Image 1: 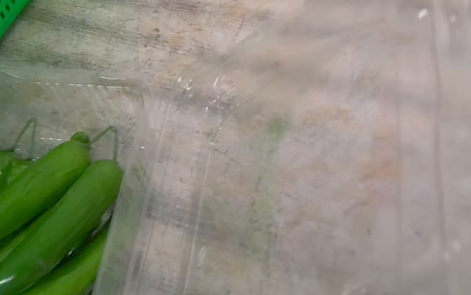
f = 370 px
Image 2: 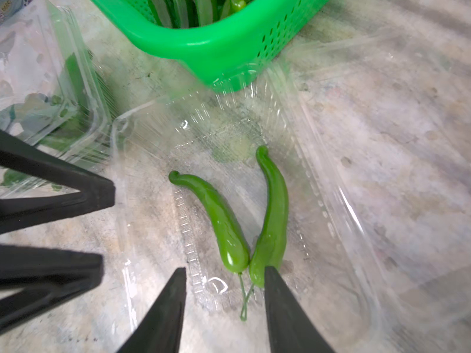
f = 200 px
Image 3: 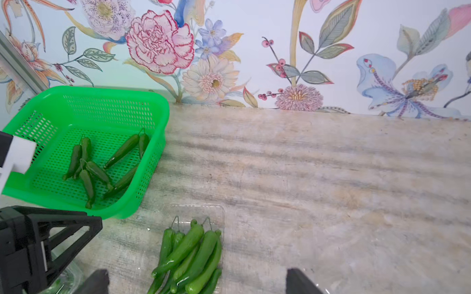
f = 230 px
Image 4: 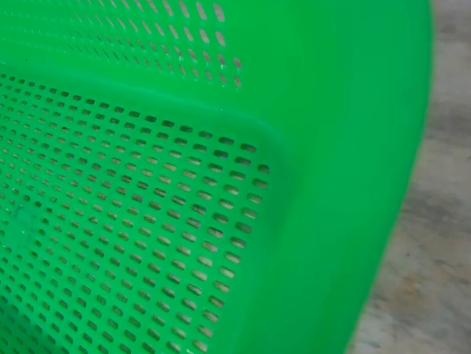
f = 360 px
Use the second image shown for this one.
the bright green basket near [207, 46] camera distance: 100 mm
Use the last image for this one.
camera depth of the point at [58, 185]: 204 mm
